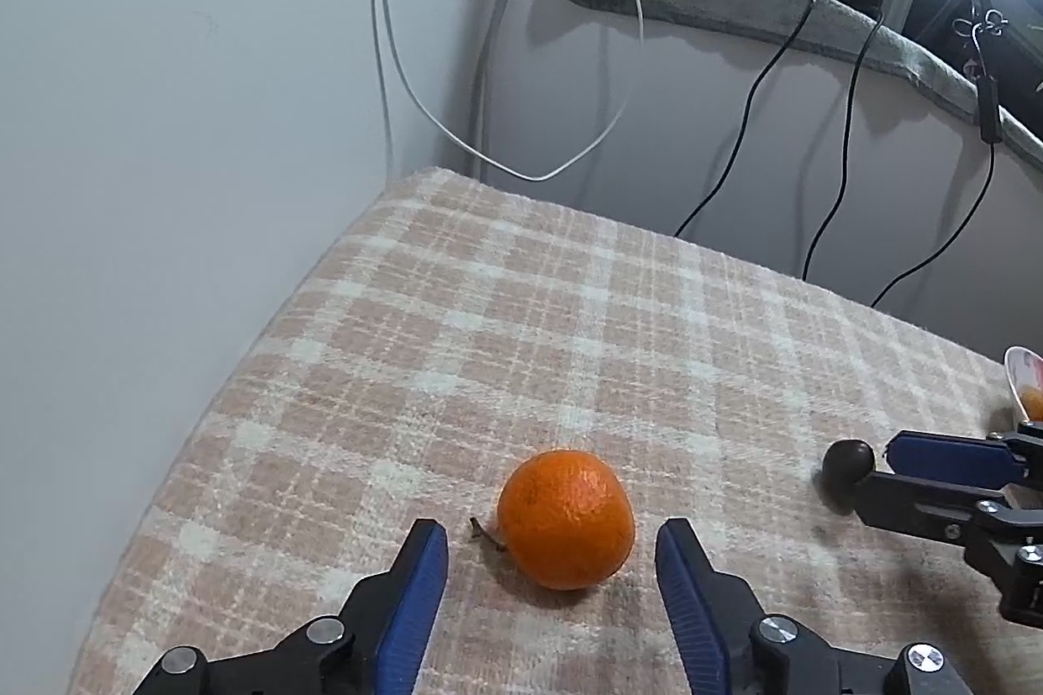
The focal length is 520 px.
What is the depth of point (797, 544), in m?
0.159
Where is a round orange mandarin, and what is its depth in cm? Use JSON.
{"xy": [567, 518], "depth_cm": 11.7}
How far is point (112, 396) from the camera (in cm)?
9.7
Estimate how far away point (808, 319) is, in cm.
25.6
